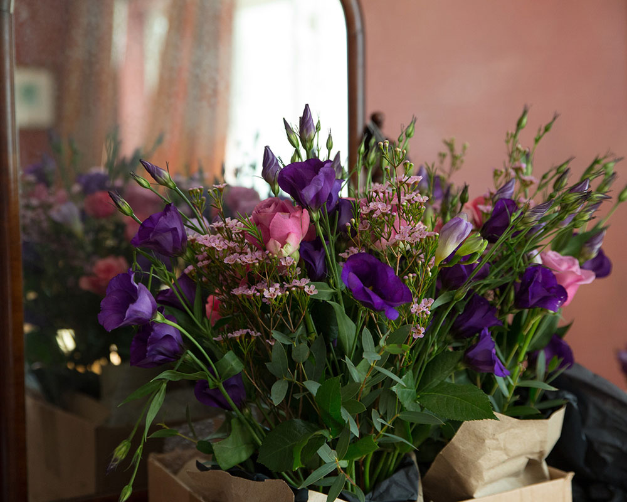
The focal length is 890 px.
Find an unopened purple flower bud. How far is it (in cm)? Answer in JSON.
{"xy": [452, 236], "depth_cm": 74.3}
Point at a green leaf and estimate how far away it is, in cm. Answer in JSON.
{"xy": [457, 401], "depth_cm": 77.6}
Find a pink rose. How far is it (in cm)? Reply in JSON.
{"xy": [280, 226], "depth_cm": 73.6}
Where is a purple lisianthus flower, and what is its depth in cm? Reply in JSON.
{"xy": [375, 284], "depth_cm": 72.2}
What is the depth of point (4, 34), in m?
1.012
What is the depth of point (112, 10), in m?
1.099
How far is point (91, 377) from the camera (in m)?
1.099
